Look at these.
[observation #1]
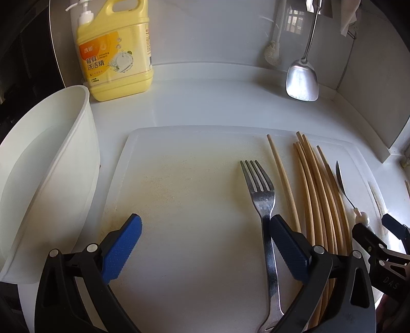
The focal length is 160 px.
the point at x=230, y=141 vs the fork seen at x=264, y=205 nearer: fork seen at x=264, y=205
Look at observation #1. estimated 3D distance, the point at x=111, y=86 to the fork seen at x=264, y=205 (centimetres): 31.0
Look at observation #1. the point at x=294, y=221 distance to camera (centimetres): 11.3
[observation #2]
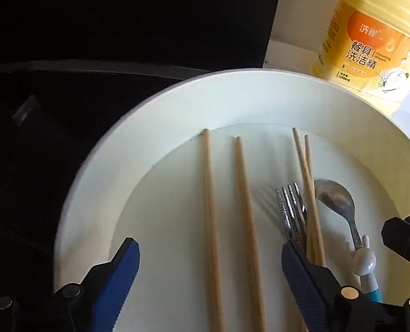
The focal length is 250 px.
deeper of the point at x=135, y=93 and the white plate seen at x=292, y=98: point at x=135, y=93
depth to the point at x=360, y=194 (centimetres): 19.6
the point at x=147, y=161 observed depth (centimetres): 19.0
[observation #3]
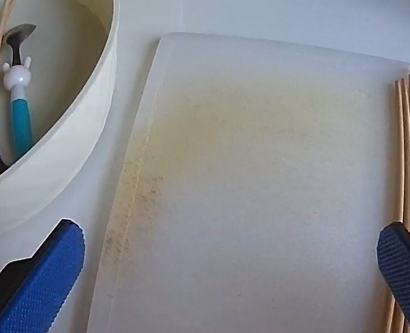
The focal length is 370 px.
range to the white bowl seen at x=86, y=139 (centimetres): 22.6
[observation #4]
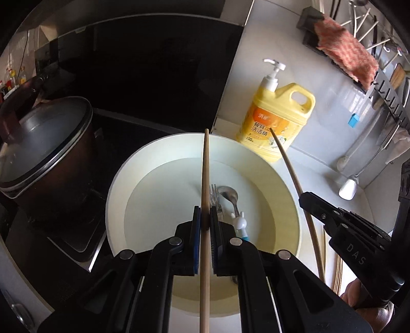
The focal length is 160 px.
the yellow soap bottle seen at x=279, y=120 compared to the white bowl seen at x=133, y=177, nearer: white bowl
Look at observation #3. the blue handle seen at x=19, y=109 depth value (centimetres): 23.7
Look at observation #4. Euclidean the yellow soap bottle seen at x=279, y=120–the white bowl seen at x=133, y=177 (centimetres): 30.7
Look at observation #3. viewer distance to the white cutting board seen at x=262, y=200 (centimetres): 23.7
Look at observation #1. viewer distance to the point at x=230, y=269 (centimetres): 9.4
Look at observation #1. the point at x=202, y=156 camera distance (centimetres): 15.6
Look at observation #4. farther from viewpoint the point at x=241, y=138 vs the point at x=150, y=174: point at x=241, y=138
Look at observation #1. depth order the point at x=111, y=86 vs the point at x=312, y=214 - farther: point at x=111, y=86
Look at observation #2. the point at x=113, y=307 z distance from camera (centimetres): 7.6
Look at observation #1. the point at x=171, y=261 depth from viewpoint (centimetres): 9.6
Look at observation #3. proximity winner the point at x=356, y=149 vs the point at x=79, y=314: point at x=79, y=314
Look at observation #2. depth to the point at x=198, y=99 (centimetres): 19.0
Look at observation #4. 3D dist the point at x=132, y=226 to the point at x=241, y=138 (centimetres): 29.7
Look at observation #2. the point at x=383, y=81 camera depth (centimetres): 22.7
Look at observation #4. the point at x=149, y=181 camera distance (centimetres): 26.0
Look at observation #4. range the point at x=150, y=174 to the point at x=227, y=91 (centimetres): 28.0
